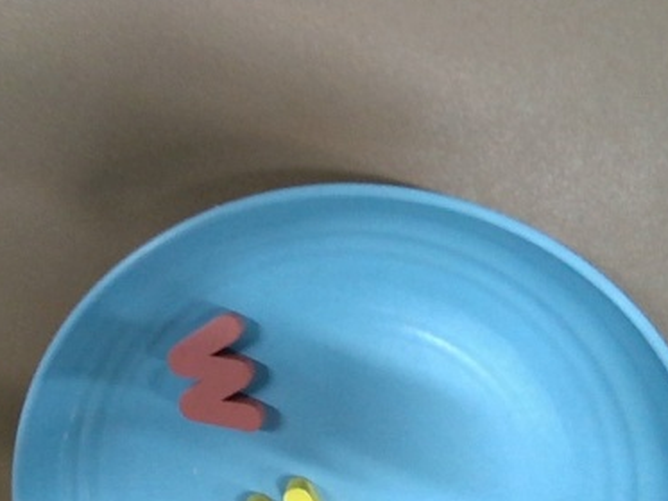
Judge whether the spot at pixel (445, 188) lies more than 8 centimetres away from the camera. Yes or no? Yes
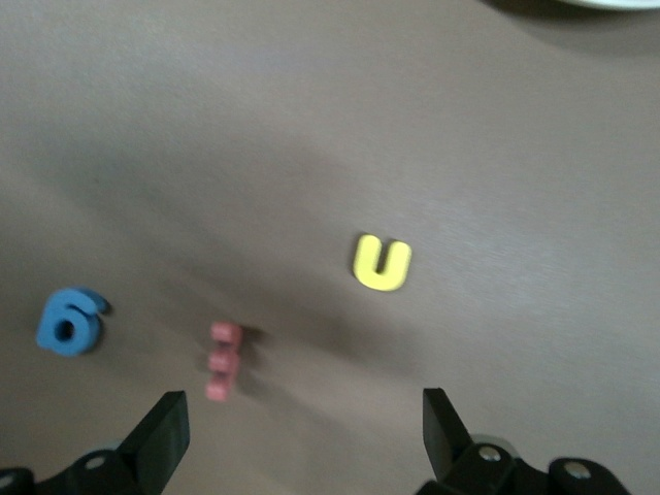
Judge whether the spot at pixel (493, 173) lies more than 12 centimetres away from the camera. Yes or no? Yes
